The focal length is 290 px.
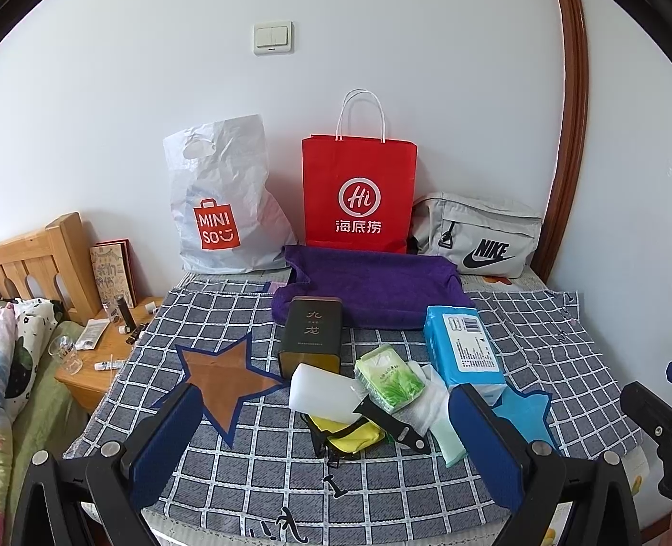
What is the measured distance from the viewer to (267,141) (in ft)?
2.068

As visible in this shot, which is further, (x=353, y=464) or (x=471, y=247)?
(x=471, y=247)

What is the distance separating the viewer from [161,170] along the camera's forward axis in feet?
2.109

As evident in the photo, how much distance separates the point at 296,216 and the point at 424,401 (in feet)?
1.802

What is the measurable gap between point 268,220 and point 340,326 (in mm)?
271

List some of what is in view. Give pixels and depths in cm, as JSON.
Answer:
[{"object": "Miniso plastic bag", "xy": [221, 199], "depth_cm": 49.0}, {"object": "yellow pouch", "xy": [351, 436], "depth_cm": 29.1}, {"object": "grey Nike pouch", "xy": [478, 238], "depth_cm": 61.2}, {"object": "small green tissue pack", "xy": [391, 376], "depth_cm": 32.4}, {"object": "checked cloth", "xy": [379, 475], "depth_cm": 27.0}, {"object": "orange star", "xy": [226, 380], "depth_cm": 37.4}]

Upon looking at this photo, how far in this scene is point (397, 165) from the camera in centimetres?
55.5

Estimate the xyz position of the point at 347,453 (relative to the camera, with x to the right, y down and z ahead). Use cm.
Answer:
(1.4, 18.9, 26.9)

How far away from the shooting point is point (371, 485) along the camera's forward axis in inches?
10.21

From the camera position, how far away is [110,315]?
0.670 m

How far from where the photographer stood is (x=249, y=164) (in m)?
0.483

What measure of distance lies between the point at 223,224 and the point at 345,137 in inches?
12.80

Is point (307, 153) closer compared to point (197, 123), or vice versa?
point (307, 153)

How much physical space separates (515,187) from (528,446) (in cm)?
83.5

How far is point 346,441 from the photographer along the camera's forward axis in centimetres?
28.0

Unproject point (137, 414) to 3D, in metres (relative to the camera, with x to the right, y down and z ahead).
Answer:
(-0.267, 0.184, 0.293)

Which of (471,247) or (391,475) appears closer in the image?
(391,475)

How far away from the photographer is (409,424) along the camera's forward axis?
293 millimetres
